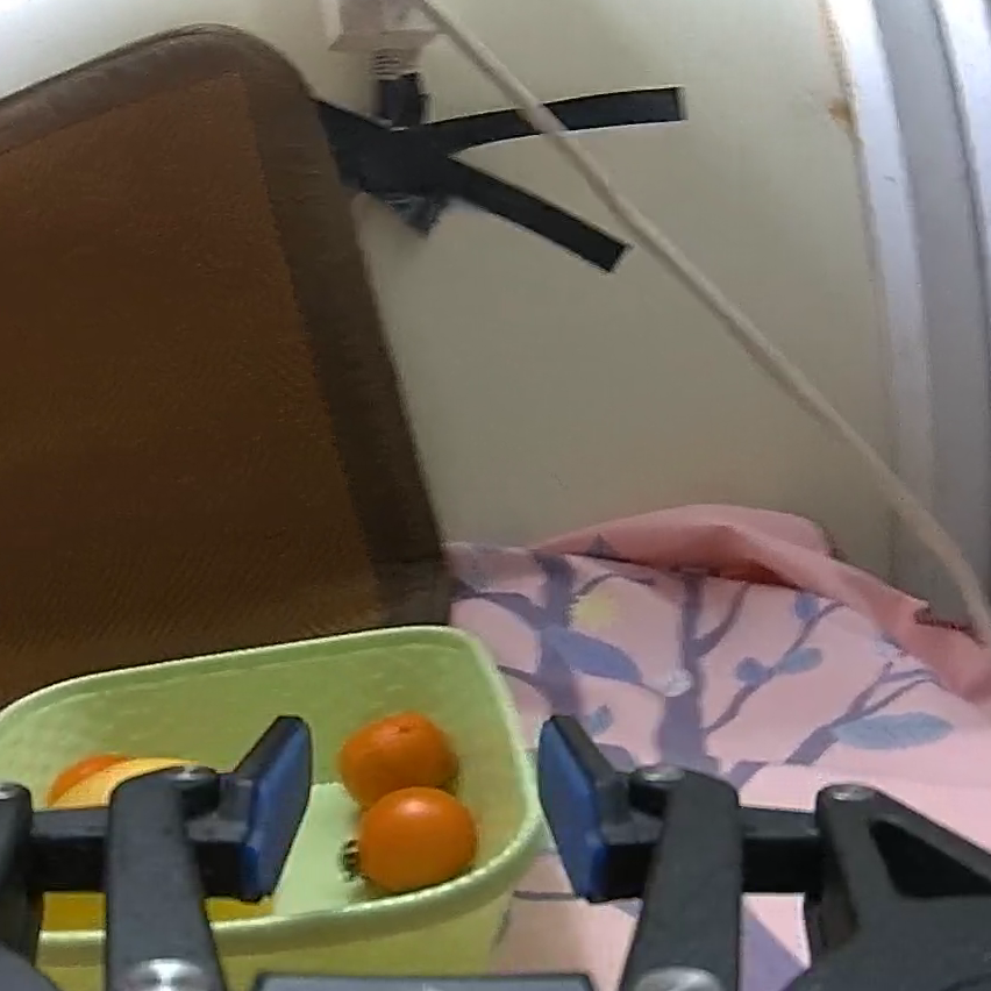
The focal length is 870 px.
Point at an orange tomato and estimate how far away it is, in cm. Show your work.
Pixel: (392, 753)
Edge pixels: (338, 771), (450, 744)
Apparent span = sqrt((450 - 338)**2 + (771 - 744)**2) = 115 px
Physical span ~ 3.8 cm
Distance = focal length * physical span / apparent span = 870 * 3.8 / 115 = 28.7 cm
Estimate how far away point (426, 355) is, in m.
0.438
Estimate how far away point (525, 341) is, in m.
0.437
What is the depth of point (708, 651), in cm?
38.4
